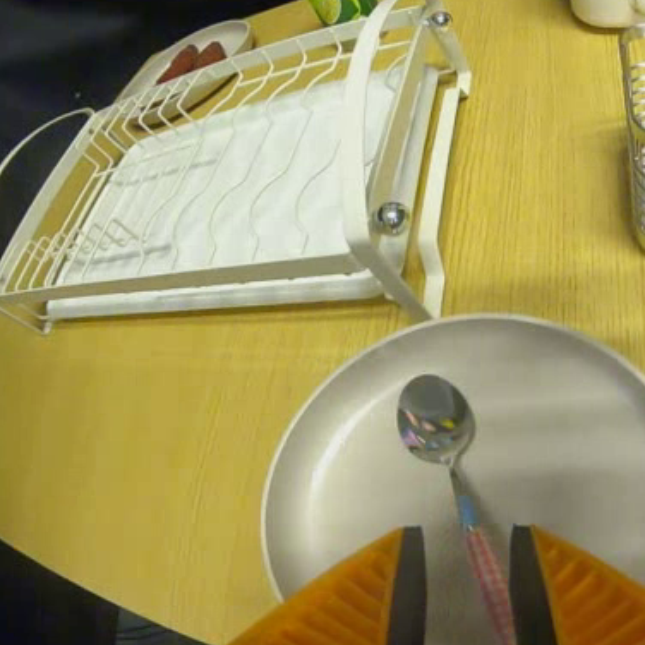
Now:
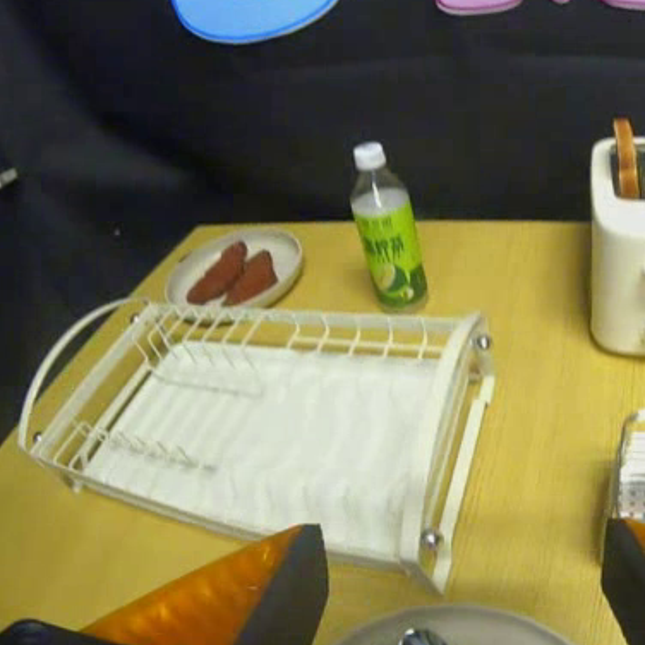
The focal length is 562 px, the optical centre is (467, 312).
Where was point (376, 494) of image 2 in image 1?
[333, 204]
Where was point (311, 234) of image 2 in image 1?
[261, 18]
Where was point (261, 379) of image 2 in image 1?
[215, 146]
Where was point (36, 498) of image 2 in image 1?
[14, 355]
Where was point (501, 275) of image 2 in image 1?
[467, 0]
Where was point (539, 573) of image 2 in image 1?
[558, 269]
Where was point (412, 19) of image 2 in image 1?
out of view
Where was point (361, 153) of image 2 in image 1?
out of view
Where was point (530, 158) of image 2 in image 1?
out of view
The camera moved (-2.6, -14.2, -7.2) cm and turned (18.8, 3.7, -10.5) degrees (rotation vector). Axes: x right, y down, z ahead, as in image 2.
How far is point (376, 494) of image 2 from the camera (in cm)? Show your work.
Same point in image 1: (333, 204)
Lens distortion: too large to triangulate
Depth by eye: about 43.4 cm
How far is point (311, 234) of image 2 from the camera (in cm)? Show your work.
Same point in image 1: (261, 18)
Lens distortion: too large to triangulate
Depth by eye: about 81.3 cm
